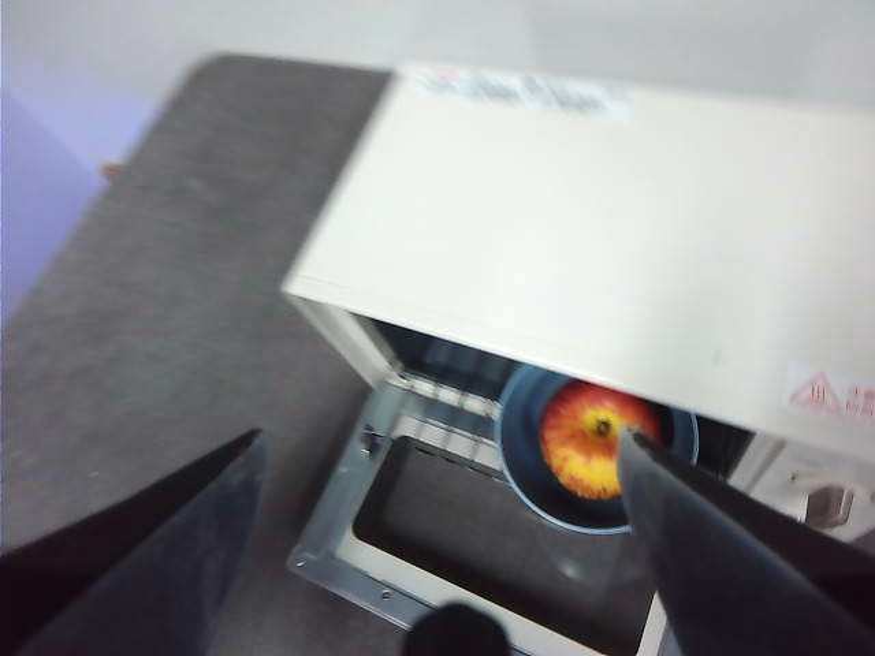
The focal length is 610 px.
- Please estimate the fingertips' distance from the bowl seen at (517, 450).
- 25.9 cm
- how far do I still have to push forward to be even with the apple seen at (592, 436)
- 19.5 cm
- On which side, left or right, of the fingers is the oven seen at (574, 233)?
- right
